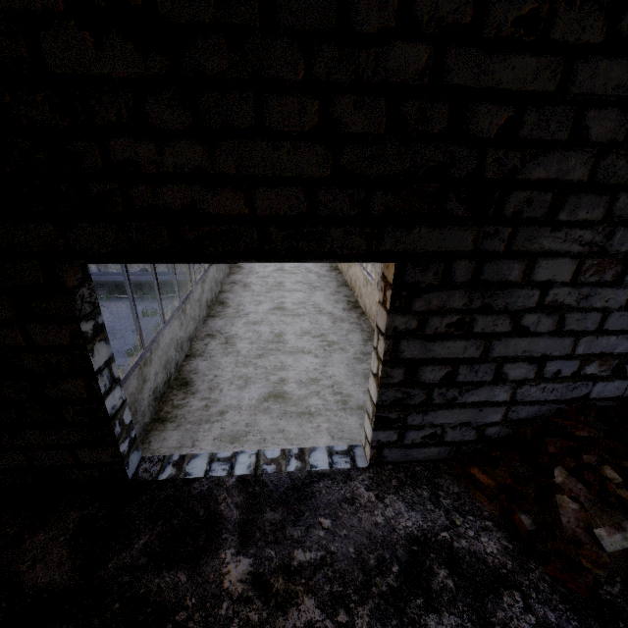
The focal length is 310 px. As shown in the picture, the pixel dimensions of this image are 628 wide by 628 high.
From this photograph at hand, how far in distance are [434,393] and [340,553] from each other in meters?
1.57

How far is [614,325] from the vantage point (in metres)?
2.84

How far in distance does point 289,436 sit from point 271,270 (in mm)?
6760

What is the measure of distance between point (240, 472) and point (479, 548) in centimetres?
224

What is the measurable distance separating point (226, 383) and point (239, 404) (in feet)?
1.79

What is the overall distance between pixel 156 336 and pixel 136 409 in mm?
963

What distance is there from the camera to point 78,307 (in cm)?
238

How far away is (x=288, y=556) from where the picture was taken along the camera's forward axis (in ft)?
8.30

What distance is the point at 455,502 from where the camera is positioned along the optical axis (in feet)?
9.76

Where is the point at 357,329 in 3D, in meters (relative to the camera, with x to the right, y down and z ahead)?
(0.87, 0.30, 6.24)

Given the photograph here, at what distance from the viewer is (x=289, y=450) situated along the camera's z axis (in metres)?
3.48

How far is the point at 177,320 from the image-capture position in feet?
16.0

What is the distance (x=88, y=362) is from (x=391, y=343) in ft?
8.16

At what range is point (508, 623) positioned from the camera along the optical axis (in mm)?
2182

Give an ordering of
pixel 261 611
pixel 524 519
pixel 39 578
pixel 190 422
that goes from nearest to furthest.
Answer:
pixel 261 611, pixel 39 578, pixel 524 519, pixel 190 422

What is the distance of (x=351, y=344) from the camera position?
5668 mm

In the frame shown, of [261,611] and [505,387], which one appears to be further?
[505,387]

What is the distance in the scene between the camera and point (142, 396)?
366 cm

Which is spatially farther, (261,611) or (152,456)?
(152,456)

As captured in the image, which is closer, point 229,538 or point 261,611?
point 261,611

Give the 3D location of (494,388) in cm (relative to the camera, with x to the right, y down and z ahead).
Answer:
(173, 71, 303)

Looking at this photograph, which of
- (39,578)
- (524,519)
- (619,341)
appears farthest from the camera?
(619,341)

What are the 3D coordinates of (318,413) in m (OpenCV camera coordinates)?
(0.06, 1.28, 4.05)
